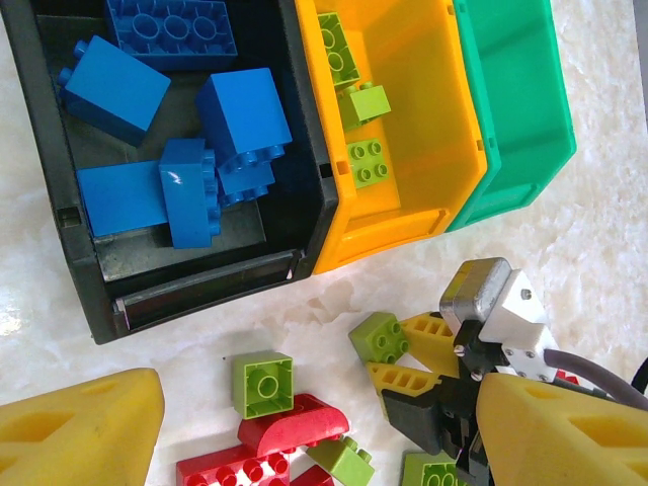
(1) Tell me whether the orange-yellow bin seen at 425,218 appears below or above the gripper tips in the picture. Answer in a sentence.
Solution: The orange-yellow bin seen at 425,218 appears above the gripper tips in the picture.
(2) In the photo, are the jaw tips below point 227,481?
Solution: No.
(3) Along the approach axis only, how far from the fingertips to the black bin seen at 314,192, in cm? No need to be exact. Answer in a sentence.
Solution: In the gripper's forward direction, the gap from the tips to the black bin seen at 314,192 measures 12 cm.
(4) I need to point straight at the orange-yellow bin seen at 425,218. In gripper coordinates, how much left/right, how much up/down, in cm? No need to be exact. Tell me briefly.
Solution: You'd move 7 cm to the right and 3 cm down.
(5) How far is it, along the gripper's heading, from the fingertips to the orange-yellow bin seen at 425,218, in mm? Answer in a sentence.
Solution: The orange-yellow bin seen at 425,218 lies ahead of the gripper tips, along the gripper axis, by 192 mm.
